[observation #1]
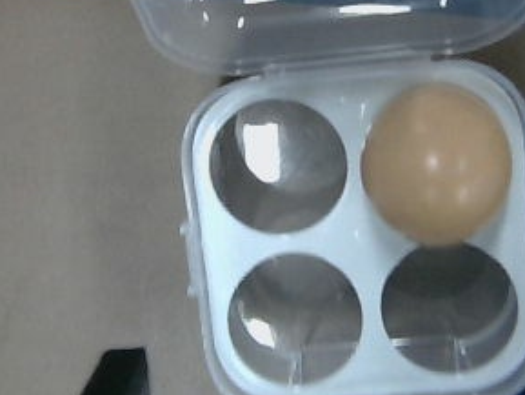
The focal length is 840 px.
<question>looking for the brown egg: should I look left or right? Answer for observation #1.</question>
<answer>right</answer>
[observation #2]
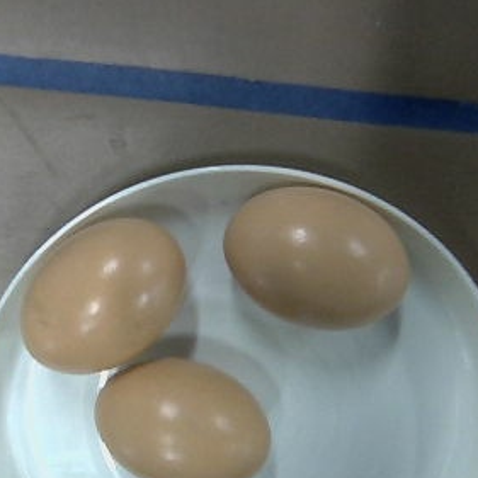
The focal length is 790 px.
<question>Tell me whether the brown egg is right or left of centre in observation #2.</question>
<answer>left</answer>
